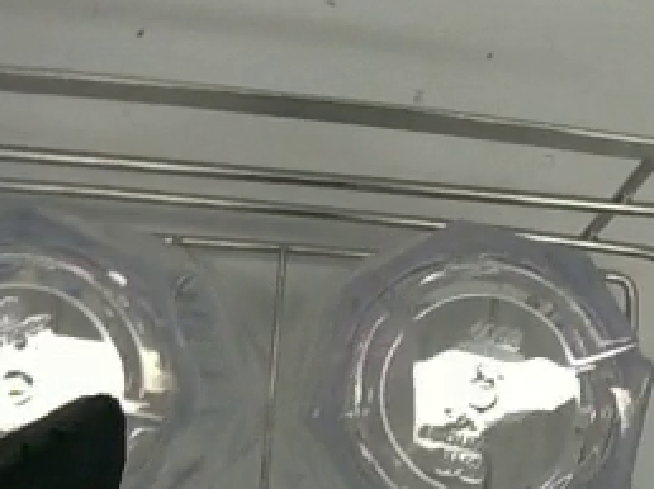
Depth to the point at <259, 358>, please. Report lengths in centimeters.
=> 29.7 centimeters
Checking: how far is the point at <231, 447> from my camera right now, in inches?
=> 10.5 inches
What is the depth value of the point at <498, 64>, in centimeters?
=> 31.0 centimeters
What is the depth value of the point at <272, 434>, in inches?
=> 11.7 inches
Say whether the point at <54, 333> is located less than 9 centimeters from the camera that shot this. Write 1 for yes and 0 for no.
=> 0
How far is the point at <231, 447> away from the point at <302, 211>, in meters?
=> 0.075 meters
